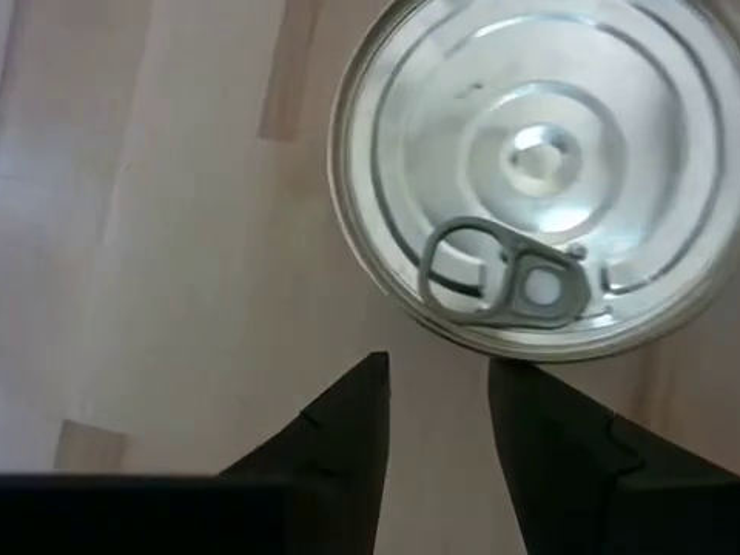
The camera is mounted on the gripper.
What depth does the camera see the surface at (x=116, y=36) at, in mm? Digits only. 166
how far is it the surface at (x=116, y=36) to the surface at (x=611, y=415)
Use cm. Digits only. 18.1
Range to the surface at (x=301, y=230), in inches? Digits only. 5.9
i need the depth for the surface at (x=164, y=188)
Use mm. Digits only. 158
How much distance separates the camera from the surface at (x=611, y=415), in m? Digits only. 0.073
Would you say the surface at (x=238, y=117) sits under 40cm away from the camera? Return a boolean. True
